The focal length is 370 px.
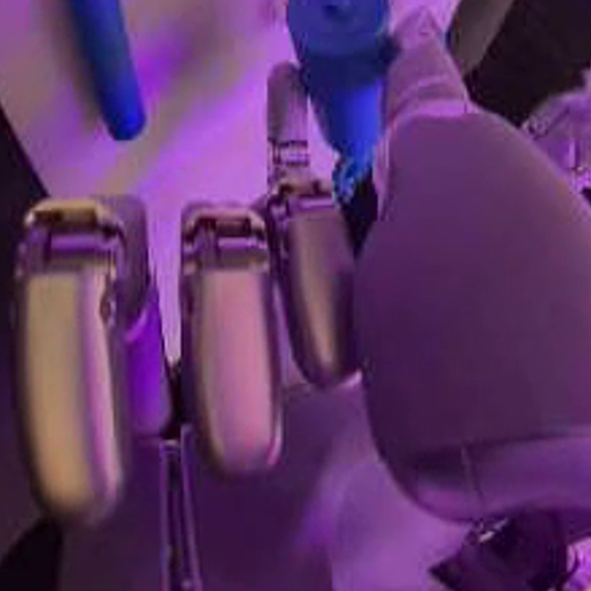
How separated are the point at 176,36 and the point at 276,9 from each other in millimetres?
50

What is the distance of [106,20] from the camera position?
0.255 ft

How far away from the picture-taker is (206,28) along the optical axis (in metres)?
0.123

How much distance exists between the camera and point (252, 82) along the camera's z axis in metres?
0.166

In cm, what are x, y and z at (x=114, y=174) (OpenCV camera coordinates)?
(-7.7, -3.6, 14.1)

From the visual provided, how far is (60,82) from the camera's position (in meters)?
0.095

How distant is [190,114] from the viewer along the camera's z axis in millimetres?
151

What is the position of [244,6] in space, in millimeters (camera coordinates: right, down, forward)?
(-25, -91, 127)

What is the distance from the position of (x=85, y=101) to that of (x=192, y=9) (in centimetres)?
4.6

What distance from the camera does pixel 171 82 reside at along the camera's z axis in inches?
5.12

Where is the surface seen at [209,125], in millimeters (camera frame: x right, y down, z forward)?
(-43, -63, 165)

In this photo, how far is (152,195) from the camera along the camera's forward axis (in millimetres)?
169

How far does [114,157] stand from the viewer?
0.135m

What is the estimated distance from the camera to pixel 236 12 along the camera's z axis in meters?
0.127

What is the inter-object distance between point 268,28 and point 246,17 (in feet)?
0.054
